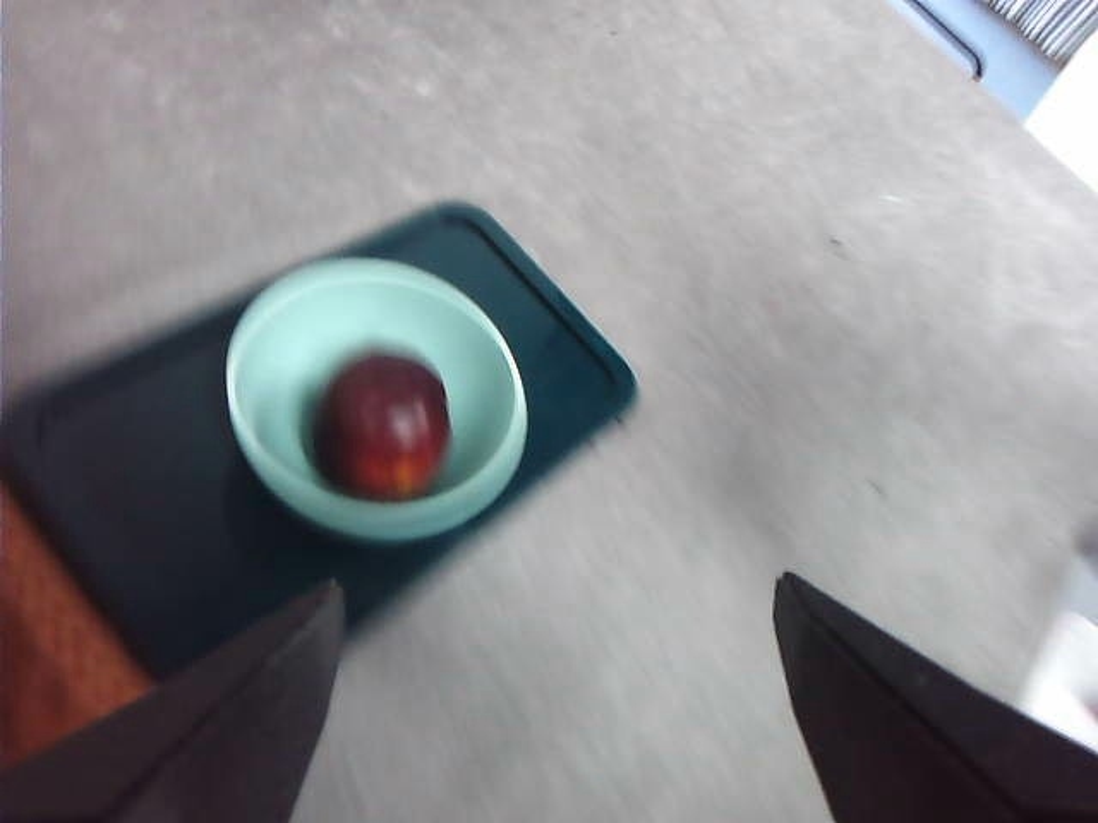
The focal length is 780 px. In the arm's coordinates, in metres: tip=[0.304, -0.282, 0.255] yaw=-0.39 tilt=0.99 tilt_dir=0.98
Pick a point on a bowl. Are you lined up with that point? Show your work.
Bowl: at (491, 371)
Spot straight below the gripper: (396, 813)
Offset right in the image ≈ 0.016 m
Offset up in the image ≈ 0.180 m
Image right, in the arm's axes = (cos(yaw), sin(yaw)) = (cos(-0.39), sin(-0.39)) = (0.925, -0.380)
Image up, in the arm's axes = (-sin(yaw), cos(yaw)) = (0.380, 0.925)
Move = offset right × image right + offset up × image up = 0.016 × (0.925, -0.380) + 0.180 × (0.380, 0.925) = (0.083, 0.160) m
New position = tip + move = (0.304, -0.282) + (0.083, 0.160) = (0.387, -0.122) m
Distance to move = √(0.083² + 0.160²) = 0.180 m
Lined up (within 0.02 m)? 0.180 ≥ 0.02, so no
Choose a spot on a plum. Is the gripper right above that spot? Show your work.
Plum: at (381, 424)
Spot straight below the gripper: (396, 813)
Offset right in the image ≈ -0.030 m
Offset up in the image ≈ 0.131 m
Image right, in the arm's axes = (cos(yaw), sin(yaw)) = (cos(-0.39), sin(-0.39)) = (0.925, -0.380)
Image up, in the arm's axes = (-sin(yaw), cos(yaw)) = (0.380, 0.925)
Move = offset right × image right + offset up × image up = -0.030 × (0.925, -0.380) + 0.131 × (0.380, 0.925) = (0.022, 0.133) m
New position = tip + move = (0.304, -0.282) + (0.022, 0.133) = (0.326, -0.149) m
Distance to move = √(0.022² + 0.133²) = 0.135 m
Lined up (within 0.02 m)? 0.135 ≥ 0.02, so no
